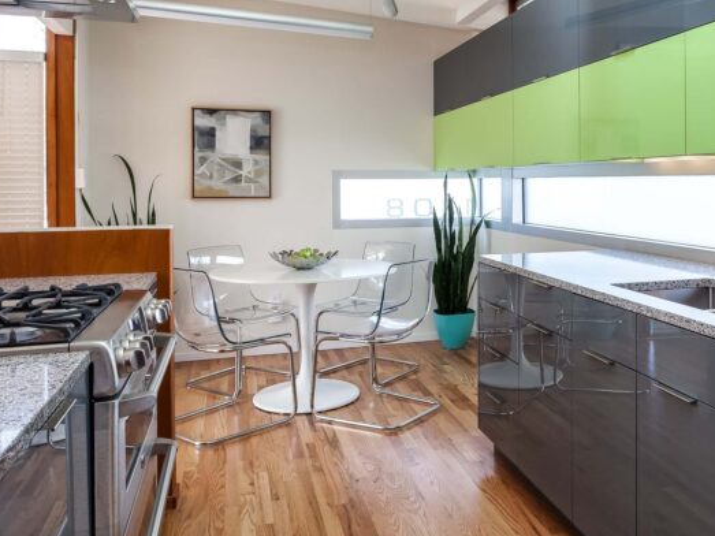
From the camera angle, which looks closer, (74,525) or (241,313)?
(74,525)

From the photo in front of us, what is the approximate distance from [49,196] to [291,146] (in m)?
1.61

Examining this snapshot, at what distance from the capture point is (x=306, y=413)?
378 cm

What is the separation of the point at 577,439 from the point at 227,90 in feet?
12.1

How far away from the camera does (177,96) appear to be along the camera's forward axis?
4894 millimetres

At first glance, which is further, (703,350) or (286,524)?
(286,524)

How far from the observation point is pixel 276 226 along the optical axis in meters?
5.12

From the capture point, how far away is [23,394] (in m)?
1.14

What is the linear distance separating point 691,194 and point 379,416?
1.95 metres

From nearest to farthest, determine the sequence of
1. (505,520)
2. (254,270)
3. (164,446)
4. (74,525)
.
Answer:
1. (74,525)
2. (164,446)
3. (505,520)
4. (254,270)

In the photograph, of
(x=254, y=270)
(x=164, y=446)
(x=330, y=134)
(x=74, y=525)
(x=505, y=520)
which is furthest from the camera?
(x=330, y=134)

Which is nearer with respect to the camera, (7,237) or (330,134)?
(7,237)

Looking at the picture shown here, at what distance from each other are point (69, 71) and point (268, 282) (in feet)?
5.97

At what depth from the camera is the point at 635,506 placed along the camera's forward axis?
1.84 meters

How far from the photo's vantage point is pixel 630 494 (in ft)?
6.10

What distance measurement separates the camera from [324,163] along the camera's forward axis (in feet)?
16.9

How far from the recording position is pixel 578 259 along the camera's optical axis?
9.15 ft

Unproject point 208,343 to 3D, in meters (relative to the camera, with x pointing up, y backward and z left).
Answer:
(-0.37, -3.66, 0.72)

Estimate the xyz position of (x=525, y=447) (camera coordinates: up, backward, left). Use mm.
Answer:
(-691, -2596, -658)

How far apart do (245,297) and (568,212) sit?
7.67 ft

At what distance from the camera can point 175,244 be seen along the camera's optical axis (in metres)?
5.01

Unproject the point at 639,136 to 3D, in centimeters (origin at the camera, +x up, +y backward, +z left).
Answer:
(51, -244, -110)

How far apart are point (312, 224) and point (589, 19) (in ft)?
9.34
